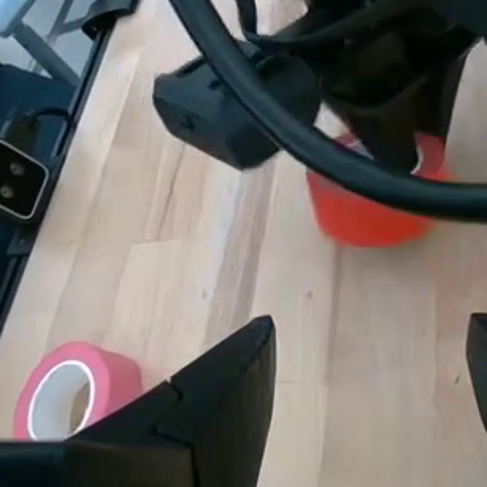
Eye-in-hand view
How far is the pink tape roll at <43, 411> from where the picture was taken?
26.1 cm
